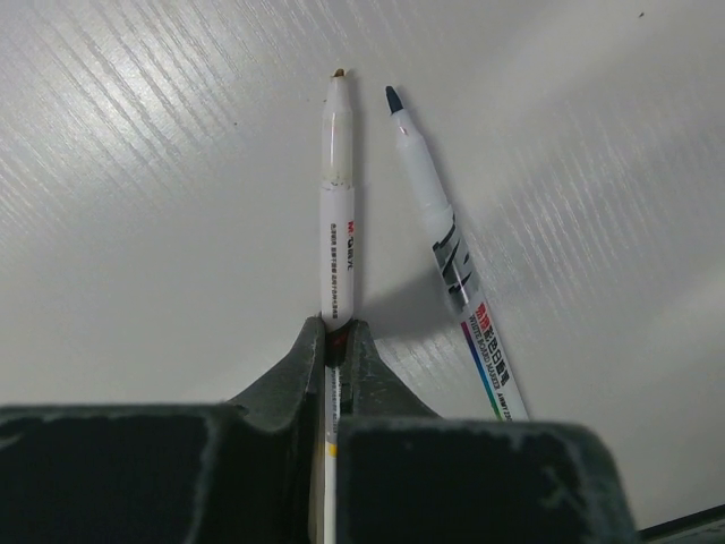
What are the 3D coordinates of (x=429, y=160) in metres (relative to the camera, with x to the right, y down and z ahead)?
(0.019, -0.032, 0.123)

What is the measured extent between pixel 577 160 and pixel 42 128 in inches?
6.08

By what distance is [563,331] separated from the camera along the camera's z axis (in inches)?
5.64

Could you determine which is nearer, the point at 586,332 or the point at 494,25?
the point at 494,25

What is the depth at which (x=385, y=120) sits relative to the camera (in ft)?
0.399

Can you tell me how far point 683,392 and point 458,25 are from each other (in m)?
0.139

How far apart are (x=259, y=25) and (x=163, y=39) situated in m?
0.027

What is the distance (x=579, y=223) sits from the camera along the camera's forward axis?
0.423ft

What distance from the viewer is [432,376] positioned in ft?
0.504

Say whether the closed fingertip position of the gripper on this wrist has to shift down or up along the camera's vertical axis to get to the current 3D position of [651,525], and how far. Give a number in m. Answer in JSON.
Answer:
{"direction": "down", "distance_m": 0.081}

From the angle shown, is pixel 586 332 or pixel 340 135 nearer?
pixel 340 135

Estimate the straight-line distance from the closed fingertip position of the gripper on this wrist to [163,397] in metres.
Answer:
0.082

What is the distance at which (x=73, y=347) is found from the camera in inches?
6.31

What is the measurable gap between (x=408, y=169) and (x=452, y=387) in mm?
77

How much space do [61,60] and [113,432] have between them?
0.426 feet

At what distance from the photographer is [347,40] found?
0.375ft

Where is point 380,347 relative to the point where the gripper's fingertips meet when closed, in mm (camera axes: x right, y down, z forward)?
(5, 6, 0)

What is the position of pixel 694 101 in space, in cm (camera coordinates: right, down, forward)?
(8.7, -4.5, 11.4)

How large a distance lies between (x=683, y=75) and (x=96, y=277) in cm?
18.2

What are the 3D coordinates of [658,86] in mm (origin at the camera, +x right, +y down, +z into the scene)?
(77, -49, 113)

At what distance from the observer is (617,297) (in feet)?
0.450

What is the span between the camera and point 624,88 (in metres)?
0.114

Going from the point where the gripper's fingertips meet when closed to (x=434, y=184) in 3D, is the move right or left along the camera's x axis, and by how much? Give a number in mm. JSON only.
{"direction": "right", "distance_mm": 19}

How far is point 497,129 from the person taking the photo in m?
0.120
